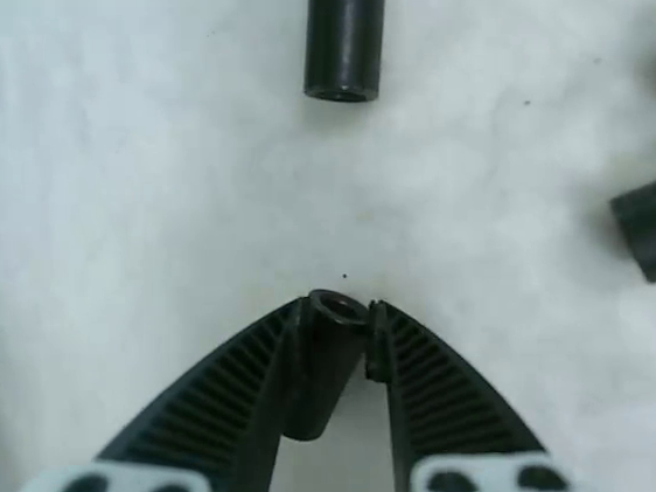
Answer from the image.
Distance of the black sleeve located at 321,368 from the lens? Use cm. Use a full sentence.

The camera's distance to the black sleeve located at 321,368 comes out to 12.8 cm.

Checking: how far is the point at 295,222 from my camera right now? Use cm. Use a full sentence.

In camera coordinates, the point at 295,222 has a depth of 15.1 cm.

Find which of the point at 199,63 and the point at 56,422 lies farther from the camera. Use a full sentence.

Of the pair the point at 199,63 and the point at 56,422, the one farther out is the point at 56,422.

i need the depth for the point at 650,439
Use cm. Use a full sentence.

The point at 650,439 lies at roughly 11.5 cm from the camera.

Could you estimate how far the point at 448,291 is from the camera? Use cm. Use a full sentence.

The point at 448,291 appears at a camera distance of 13.6 cm.

